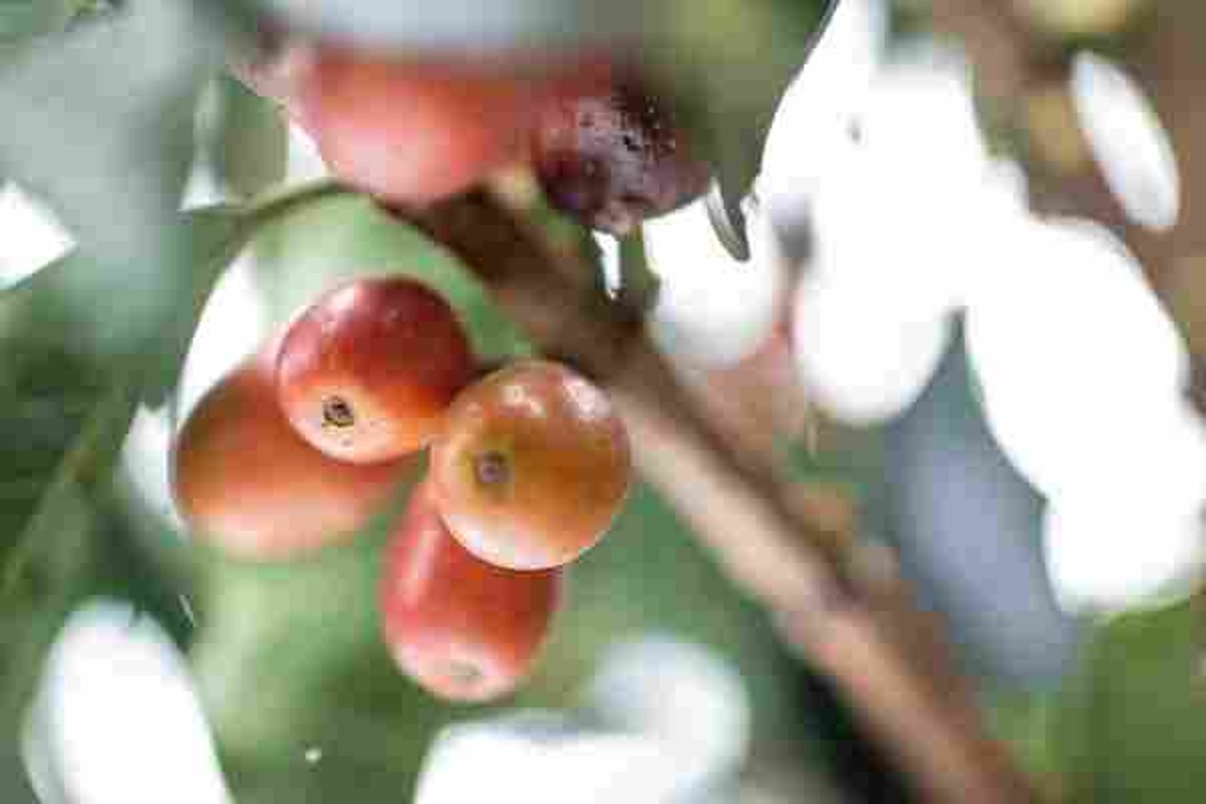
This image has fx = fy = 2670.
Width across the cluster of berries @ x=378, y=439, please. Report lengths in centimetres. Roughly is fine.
3 cm
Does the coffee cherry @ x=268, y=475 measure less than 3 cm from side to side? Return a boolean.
true
